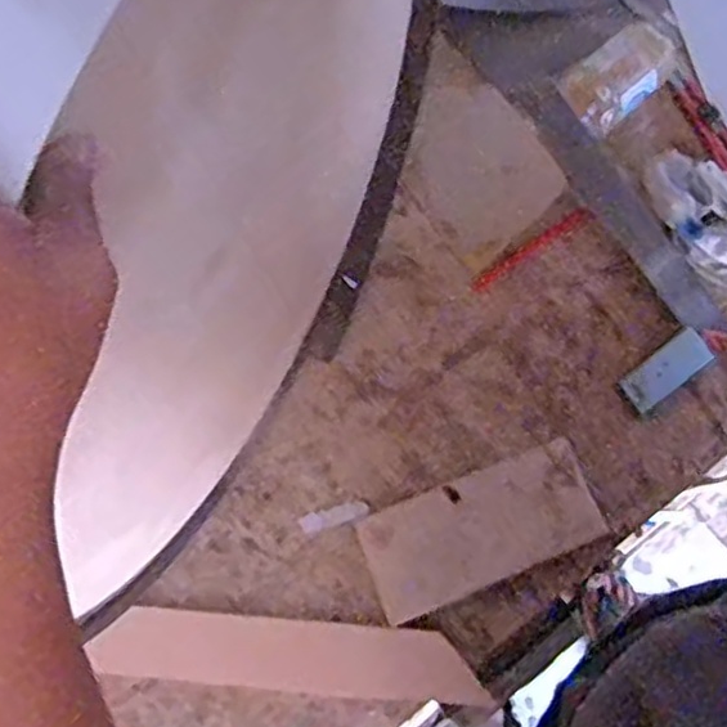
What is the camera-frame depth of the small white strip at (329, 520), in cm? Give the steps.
Opposite edges: (300, 527), (368, 504)
Physical span parallel to the image plane ≈ 5.9 cm
Span in the image = √((368 − 300)² + (527 − 504)²) = 72 px
Focal length ≈ 850 px
Depth = focal length × physical span / span in the image = 850 × 5.9 / 72 = 69.7 cm
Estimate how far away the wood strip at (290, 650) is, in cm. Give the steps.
Opposite edges: (86, 645), (475, 679)
Physical span parallel to the image plane ≈ 30.4 cm
Span in the image = √((475 − 86)² + (679 − 645)²) = 390 px
Depth = focal length × physical span / span in the image = 850 × 30.4 / 390 = 66.3 cm
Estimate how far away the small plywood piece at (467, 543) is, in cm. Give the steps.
Opposite edges: (370, 575), (587, 484)
Physical span parallel to the image plane ≈ 19.5 cm
Span in the image = √((587 − 370)² + (575 − 484)²) = 235 px
Depth = focal length × physical span / span in the image = 850 × 19.5 / 235 = 70.5 cm
